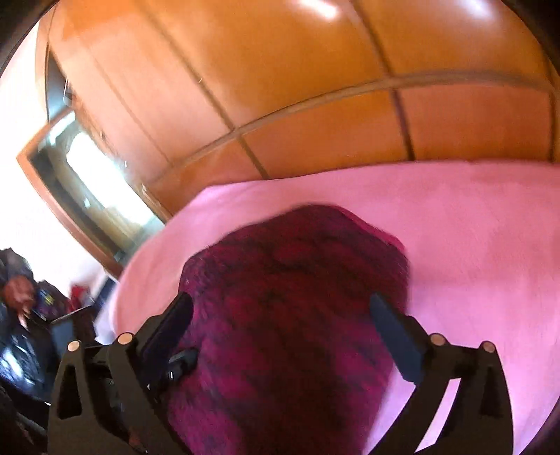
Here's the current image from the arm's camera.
i need the depth for the spot at (330, 143)
[1] 0.151 meters
[2] 0.409 meters
[3] 0.249 meters
[2] 0.409 meters
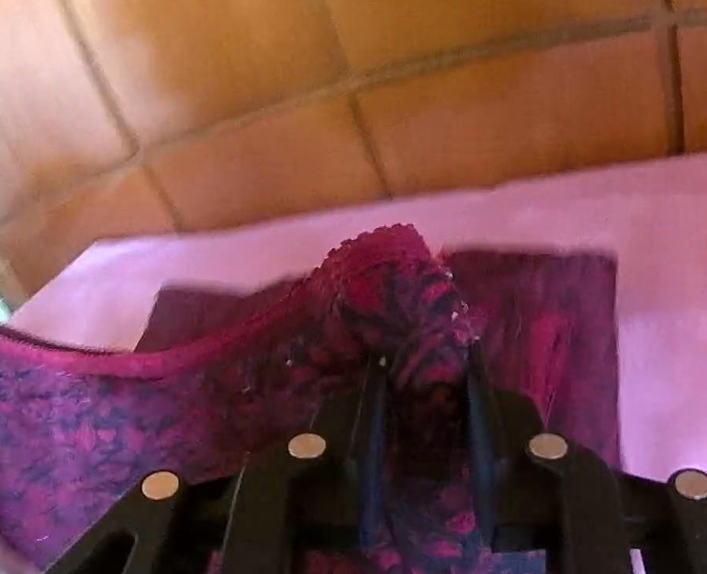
i need the depth for the spot at (663, 101)
[1] 0.304 meters
[2] 0.439 meters
[2] 0.439 meters
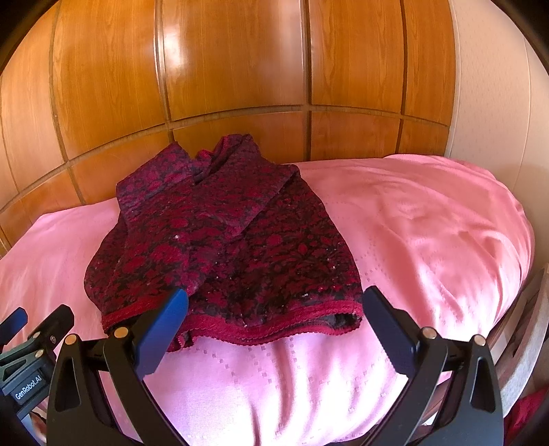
i need the depth for the spot at (141, 132)
[1] 0.264 meters
[2] 1.522 meters
[3] 0.473 meters
[4] 0.848 meters
[3] 0.473 meters
